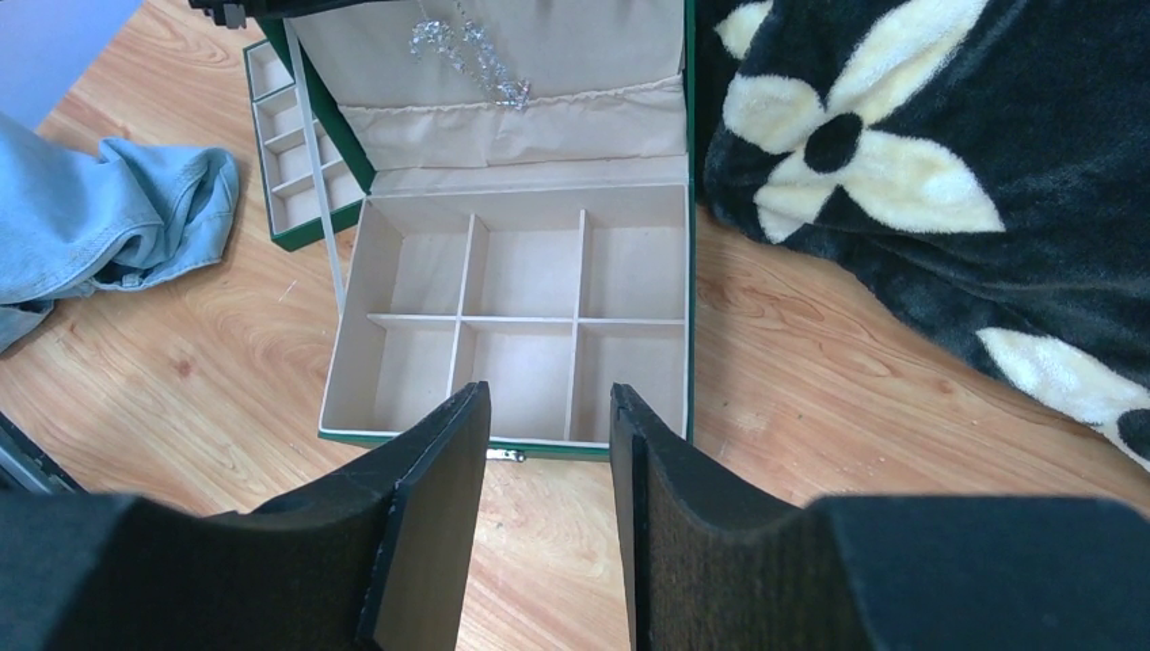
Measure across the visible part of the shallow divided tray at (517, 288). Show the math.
Actual size ~ 22.9 cm
Opposite edges: (343, 317), (686, 317)
Size in pixels = 686 - 343 = 343 px
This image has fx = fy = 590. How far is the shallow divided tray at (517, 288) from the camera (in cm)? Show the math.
Distance = focal length * actual size / size in pixels = 590 * 22.9 / 343 = 39.4 cm
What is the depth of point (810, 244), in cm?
34.9
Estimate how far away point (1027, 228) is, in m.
0.24
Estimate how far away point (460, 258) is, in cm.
44.0
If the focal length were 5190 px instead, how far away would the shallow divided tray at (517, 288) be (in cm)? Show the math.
Distance = focal length * actual size / size in pixels = 5190 * 22.9 / 343 = 346.5 cm
